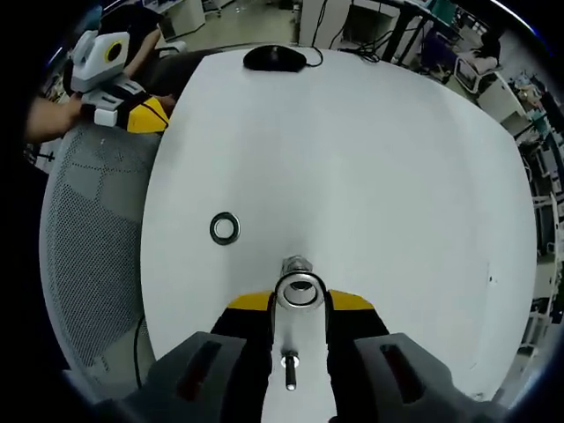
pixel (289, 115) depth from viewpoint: 9 inches.
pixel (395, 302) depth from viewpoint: 7 inches.
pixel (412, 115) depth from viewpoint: 10 inches.
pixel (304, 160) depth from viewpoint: 9 inches.
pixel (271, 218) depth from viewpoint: 8 inches.
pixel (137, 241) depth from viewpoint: 8 inches.
